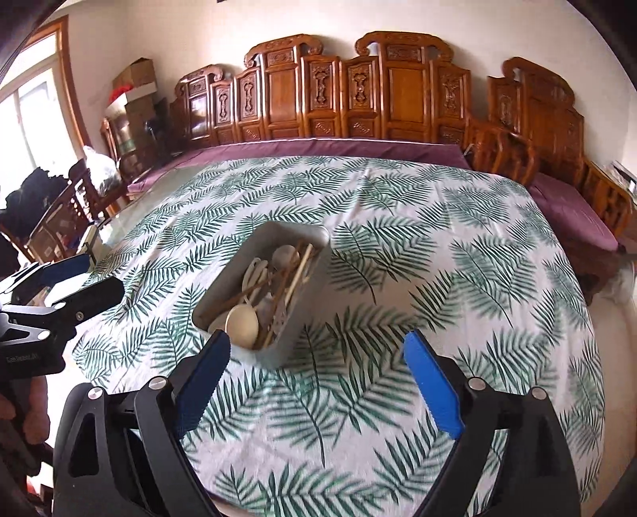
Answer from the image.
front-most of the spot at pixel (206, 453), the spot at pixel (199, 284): The spot at pixel (206, 453)
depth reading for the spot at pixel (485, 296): 30 cm
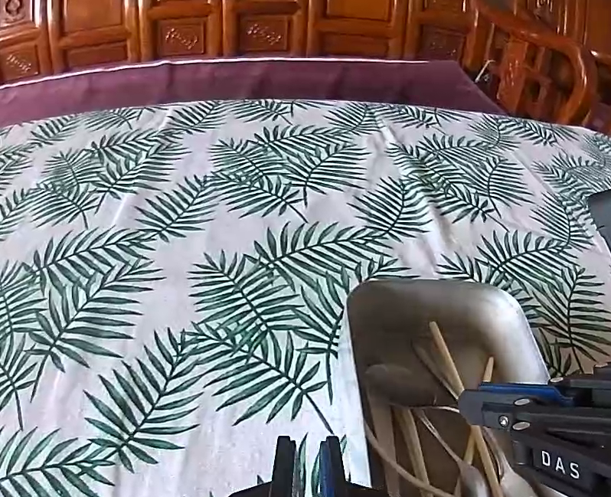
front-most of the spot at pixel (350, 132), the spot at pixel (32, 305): The spot at pixel (32, 305)
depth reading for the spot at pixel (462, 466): 24 cm
